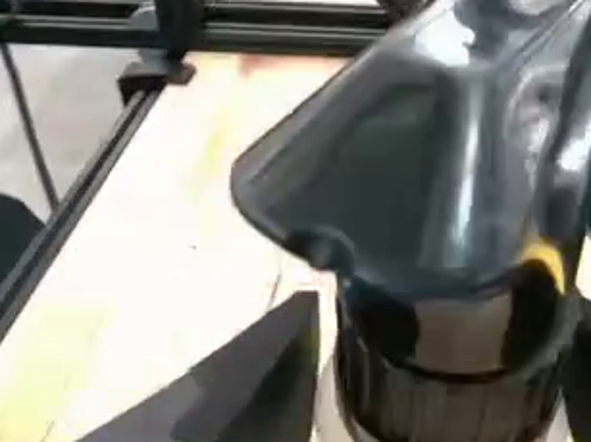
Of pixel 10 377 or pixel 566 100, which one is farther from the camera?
pixel 10 377

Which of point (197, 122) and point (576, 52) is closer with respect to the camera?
point (576, 52)

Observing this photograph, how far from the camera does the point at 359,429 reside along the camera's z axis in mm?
92

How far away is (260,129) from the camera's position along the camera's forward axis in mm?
497

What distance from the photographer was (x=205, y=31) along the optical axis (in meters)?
0.59

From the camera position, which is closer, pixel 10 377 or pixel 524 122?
pixel 524 122

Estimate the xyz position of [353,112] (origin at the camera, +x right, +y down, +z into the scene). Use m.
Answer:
(0.007, -0.013, 0.073)

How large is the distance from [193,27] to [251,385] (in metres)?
0.56

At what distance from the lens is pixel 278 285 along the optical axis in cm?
37.2

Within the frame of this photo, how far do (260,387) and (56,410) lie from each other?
0.28 meters

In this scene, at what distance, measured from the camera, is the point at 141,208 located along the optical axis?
0.43 metres

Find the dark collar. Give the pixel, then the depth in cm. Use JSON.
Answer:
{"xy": [443, 371], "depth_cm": 7.8}

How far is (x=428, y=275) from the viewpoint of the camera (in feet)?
0.23

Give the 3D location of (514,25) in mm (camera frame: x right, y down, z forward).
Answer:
(25, -23, 69)

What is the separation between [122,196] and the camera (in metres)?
0.45

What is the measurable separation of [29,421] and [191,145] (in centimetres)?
23.3

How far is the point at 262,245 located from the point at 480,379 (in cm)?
32.4

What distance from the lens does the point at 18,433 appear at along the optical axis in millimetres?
315
